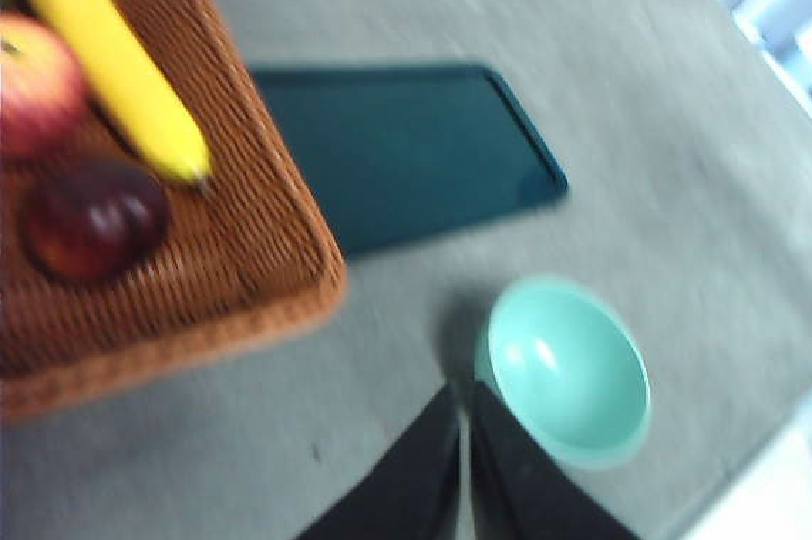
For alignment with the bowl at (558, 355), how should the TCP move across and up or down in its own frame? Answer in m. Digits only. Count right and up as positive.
0.065, -0.165
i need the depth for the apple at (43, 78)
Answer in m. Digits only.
0.303
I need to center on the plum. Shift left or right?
left
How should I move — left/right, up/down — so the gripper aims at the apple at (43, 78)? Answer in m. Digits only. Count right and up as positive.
-0.198, 0.038
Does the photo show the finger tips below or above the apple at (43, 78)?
below
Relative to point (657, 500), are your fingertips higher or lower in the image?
higher
